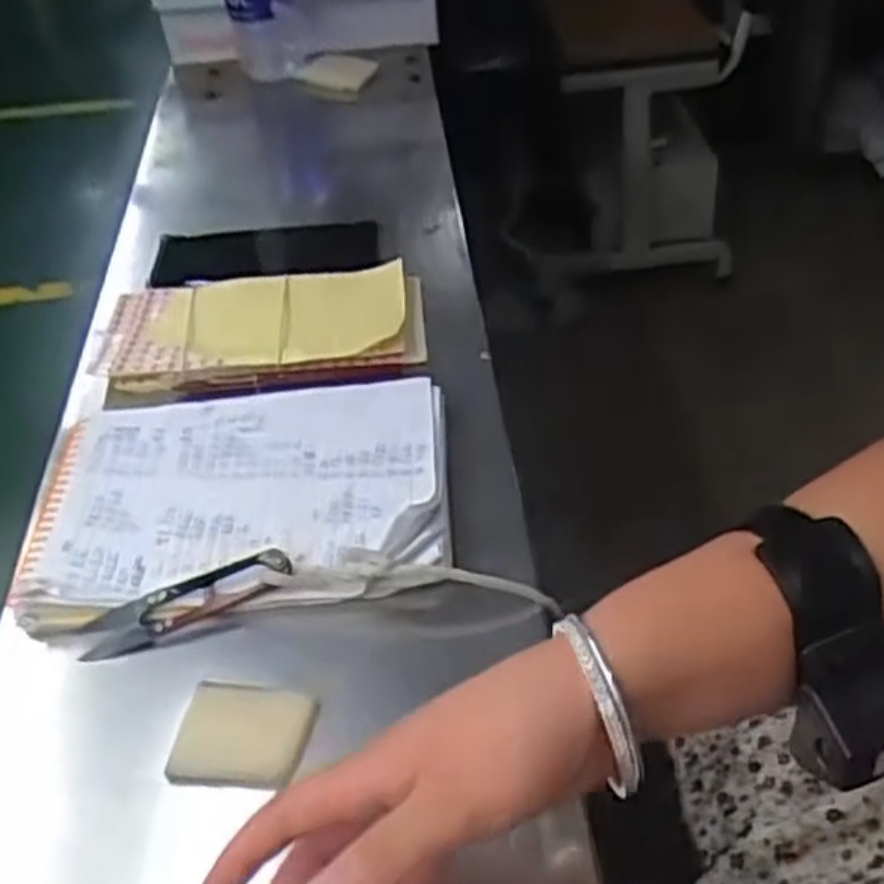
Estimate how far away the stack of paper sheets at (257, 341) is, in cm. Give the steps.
Edges: (89, 363), (425, 322)
Actual size ≈ 22.8 cm
Size in the image = √((425 - 89)² + (363 - 322)²) = 338 px
Focal length ≈ 970 px
Depth = focal length · actual size / size in the image = 970 · 22.8 / 338 = 65.4 cm
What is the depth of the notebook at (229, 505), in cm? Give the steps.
Edges: (33, 533), (445, 452)
Actual size ≈ 22.8 cm
Size in the image = √((445 - 33)² + (533 - 452)²) = 420 px
Depth = focal length · actual size / size in the image = 970 · 22.8 / 420 = 52.7 cm
